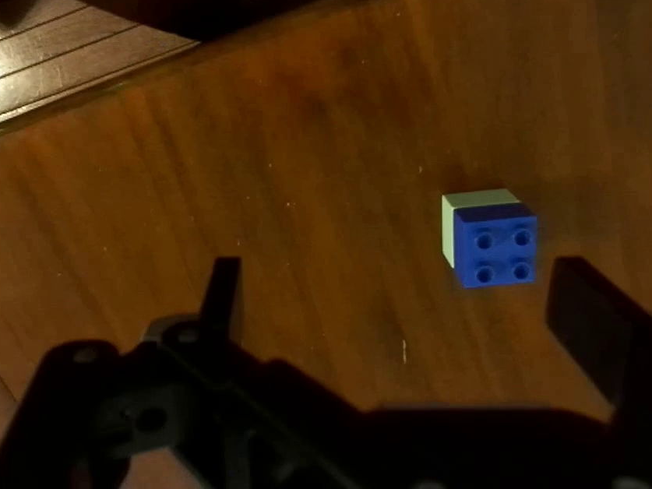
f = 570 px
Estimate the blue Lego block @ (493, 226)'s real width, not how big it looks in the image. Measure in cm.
~3.5 cm
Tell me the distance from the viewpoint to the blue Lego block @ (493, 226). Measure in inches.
~9.9 in
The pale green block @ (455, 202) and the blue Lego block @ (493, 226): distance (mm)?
~30 mm
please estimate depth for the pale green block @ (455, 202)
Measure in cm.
~27.8 cm
